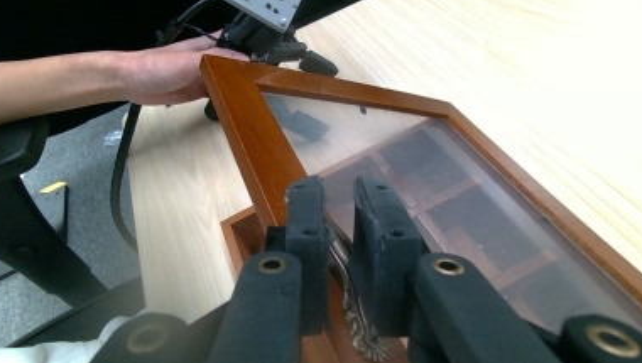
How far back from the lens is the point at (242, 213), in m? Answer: 0.271
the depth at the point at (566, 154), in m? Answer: 0.313
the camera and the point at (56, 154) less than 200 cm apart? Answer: yes
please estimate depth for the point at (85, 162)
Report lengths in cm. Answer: 149.6
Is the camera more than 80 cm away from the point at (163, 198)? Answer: no
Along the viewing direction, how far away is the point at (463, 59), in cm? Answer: 40.5
